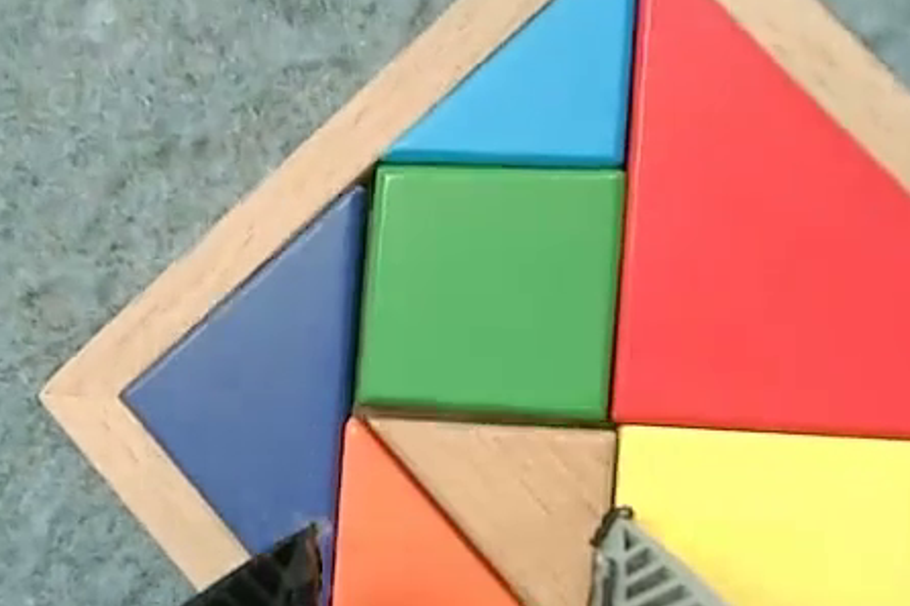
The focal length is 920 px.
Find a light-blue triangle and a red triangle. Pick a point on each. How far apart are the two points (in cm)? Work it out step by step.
Light-blue triangle: at (545, 105), depth ≈ 13.2 cm
Red triangle: at (800, 300), depth ≈ 12.7 cm
Offset in the image plane ≈ 4.4 cm
Depth offset = 13.2 - 12.7 = 0.5 cm
Straight-line distance = sqrt(offset in the image plane^2 + depth offset^2) = sqrt(4.4^2 + 0.5^2) = 4.4 cm
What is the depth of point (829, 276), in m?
0.126
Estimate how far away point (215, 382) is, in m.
0.140
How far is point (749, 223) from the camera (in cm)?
12.8
